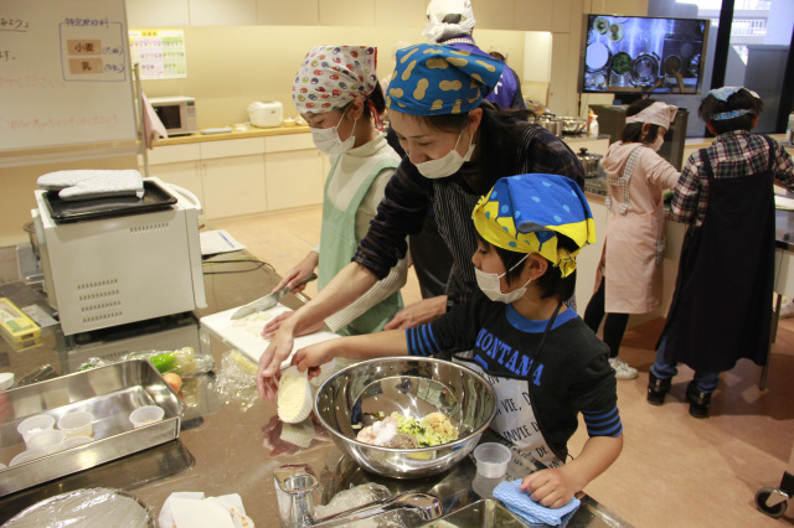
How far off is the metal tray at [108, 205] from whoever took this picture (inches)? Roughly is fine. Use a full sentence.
Measured from the camera, the metal tray at [108, 205] is 102 in away.
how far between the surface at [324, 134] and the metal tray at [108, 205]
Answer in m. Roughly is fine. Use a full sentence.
The metal tray at [108, 205] lies at a distance from the surface at [324, 134] of about 0.64 m.
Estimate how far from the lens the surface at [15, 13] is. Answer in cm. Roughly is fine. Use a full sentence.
The surface at [15, 13] appears at a camera distance of 379 cm.
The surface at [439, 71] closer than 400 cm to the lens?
Yes
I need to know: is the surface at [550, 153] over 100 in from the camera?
No
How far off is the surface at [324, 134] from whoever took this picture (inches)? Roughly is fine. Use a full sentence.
The camera is separated from the surface at [324, 134] by 102 in.
